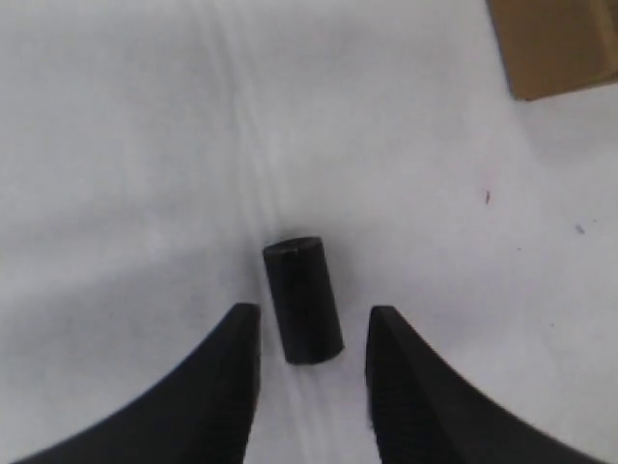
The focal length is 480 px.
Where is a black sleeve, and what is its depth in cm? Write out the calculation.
Pixel: (303, 300)
Opposite edges: (290, 239), (316, 364)
Apparent span = sqrt((316 - 290)^2 + (364 - 239)^2) = 128 px
Physical span: about 3.5 cm
Distance = focal length * physical span / apparent span = 480 * 3.5 / 128 = 13.1 cm
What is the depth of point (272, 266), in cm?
12.9
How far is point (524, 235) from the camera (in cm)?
16.5
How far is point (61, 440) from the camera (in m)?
0.129
